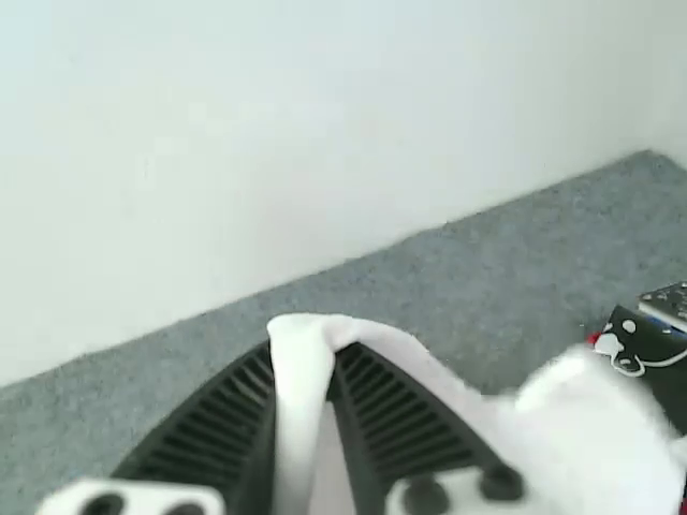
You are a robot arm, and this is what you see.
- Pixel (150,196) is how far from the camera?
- The distance between the camera and pixel (150,196) comes out to 45.3 cm.
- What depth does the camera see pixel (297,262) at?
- Pixel (297,262) appears at a camera distance of 57.6 cm.
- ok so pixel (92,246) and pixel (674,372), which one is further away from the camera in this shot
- Between pixel (92,246) and pixel (674,372), the object deeper in the scene is pixel (92,246).
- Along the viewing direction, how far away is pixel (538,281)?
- The estimated depth of pixel (538,281) from the camera is 55.8 cm.
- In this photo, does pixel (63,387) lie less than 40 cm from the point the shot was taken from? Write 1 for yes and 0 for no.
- 0
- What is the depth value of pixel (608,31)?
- The distance from the camera to pixel (608,31) is 56.0 cm.
